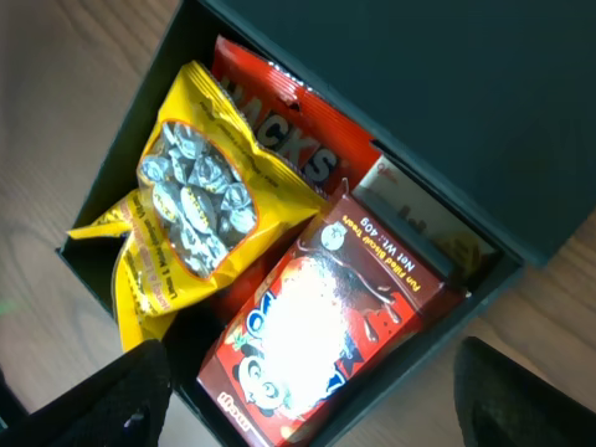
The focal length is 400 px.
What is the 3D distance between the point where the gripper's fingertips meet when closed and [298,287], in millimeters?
98

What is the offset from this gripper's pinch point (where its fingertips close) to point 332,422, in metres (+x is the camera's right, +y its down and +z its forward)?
(0.015, 0.062, 0.100)

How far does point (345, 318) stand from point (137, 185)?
0.507 ft

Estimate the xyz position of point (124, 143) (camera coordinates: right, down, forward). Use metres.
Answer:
(-0.097, -0.045, 0.228)

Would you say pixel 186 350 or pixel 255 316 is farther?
pixel 186 350

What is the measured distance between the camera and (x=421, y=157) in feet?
0.504

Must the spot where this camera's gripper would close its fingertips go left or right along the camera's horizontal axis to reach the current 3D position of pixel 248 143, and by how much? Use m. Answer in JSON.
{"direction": "left", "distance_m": 0.028}

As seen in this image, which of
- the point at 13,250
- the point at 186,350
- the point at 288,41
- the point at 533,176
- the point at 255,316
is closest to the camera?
the point at 533,176

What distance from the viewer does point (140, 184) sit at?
0.773 ft

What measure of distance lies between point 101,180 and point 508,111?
0.695 ft

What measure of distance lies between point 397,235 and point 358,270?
23 millimetres

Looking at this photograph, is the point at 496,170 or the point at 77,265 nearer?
the point at 496,170

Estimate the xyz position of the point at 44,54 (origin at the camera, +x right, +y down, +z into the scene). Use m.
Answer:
(-0.223, -0.149, 0.354)

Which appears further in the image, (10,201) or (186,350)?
(10,201)

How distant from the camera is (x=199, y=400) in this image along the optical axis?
0.229 metres

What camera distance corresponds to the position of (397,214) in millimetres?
206

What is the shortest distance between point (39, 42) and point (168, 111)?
229 mm

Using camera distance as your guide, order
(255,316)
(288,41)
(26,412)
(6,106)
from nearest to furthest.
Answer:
(288,41) → (255,316) → (6,106) → (26,412)

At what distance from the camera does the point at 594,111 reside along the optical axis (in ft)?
0.486

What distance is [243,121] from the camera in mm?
215

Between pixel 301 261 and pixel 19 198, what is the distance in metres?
0.345

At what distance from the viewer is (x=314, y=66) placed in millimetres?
168

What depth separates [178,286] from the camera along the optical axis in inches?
9.13

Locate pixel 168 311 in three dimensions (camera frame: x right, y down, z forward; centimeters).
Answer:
(-7.6, 5.1, 23.7)

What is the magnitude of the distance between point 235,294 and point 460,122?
17.6cm

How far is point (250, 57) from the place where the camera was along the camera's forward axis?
0.223 meters

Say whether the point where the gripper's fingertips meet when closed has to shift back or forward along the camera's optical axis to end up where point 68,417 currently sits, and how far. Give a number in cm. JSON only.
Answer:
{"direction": "back", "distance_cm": 3.2}
